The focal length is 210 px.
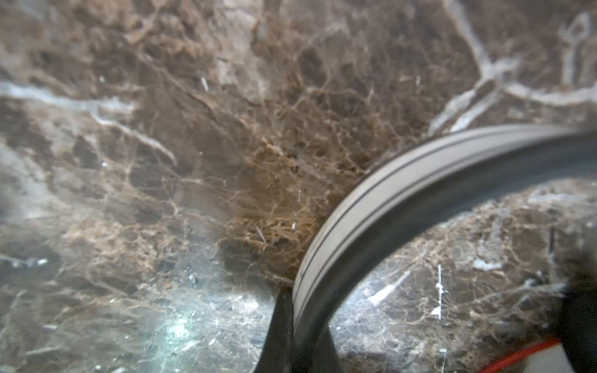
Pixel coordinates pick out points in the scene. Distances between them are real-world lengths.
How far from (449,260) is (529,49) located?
0.263ft

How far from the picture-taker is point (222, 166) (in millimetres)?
74

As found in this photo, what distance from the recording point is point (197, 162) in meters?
0.07

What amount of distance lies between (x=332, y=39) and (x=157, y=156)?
0.219ft

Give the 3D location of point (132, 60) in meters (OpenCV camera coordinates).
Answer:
(-0.048, -0.035, 0.061)

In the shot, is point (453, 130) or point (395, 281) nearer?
point (453, 130)

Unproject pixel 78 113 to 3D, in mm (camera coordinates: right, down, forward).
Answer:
(-67, -21, 64)

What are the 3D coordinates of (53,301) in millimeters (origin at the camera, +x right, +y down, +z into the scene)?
(-100, 44, 86)

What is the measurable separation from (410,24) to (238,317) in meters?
0.12

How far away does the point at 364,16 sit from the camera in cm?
6.3

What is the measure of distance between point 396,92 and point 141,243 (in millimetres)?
107

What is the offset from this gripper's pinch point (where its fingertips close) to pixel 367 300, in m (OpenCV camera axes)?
(0.036, 0.001, 0.007)

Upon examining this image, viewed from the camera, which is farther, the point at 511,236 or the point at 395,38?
the point at 511,236

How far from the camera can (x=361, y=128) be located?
74 millimetres

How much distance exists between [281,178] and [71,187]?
72mm

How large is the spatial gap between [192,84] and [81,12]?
31 mm

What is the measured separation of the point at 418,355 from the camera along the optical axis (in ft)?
0.39

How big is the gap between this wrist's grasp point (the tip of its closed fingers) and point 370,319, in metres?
0.04

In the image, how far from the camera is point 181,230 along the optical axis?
8.0 cm

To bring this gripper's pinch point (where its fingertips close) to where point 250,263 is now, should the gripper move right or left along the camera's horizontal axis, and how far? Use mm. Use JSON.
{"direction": "left", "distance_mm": 19}

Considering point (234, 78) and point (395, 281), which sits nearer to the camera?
point (234, 78)

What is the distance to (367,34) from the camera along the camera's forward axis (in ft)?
0.21

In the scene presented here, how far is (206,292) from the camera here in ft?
0.30

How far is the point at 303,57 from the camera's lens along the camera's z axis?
65mm

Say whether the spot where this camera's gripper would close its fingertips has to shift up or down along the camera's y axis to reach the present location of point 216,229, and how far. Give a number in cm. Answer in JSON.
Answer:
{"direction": "up", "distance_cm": 3.5}
